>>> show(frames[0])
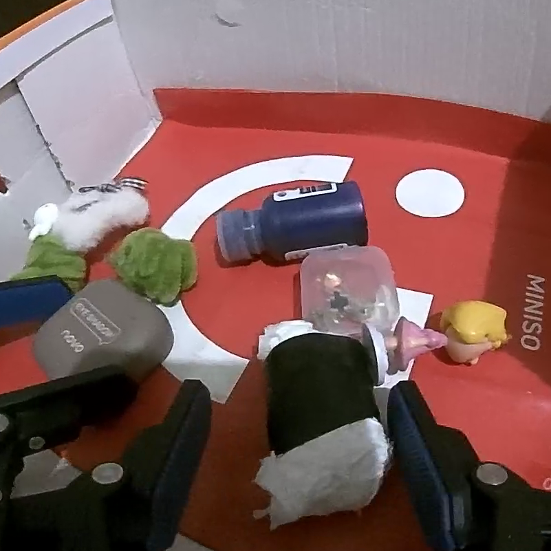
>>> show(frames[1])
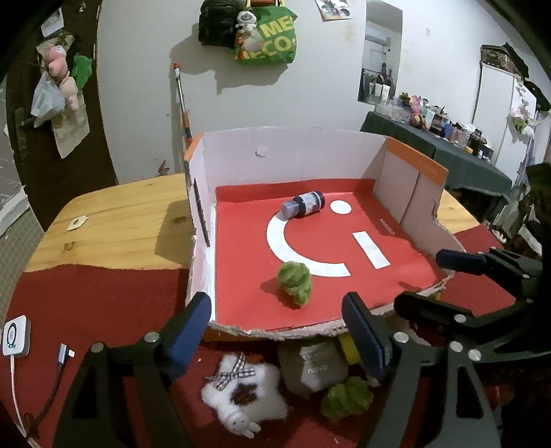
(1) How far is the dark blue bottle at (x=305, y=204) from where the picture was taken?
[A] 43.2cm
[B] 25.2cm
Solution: B
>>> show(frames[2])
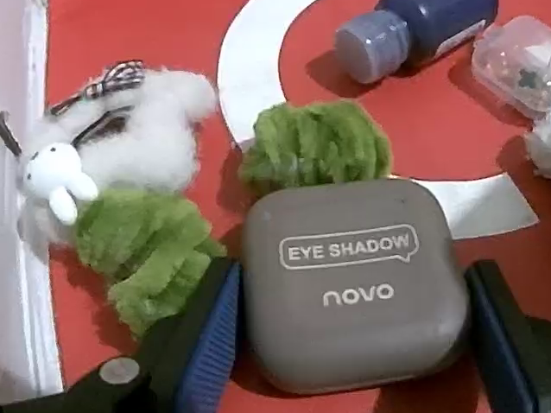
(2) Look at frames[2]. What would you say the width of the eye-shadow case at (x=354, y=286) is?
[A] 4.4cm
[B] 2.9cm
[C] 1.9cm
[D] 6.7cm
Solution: A
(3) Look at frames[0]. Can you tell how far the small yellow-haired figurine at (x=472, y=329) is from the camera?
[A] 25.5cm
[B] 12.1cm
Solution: B
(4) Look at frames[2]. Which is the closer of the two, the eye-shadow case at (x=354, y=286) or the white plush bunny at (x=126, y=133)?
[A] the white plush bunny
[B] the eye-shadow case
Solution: B
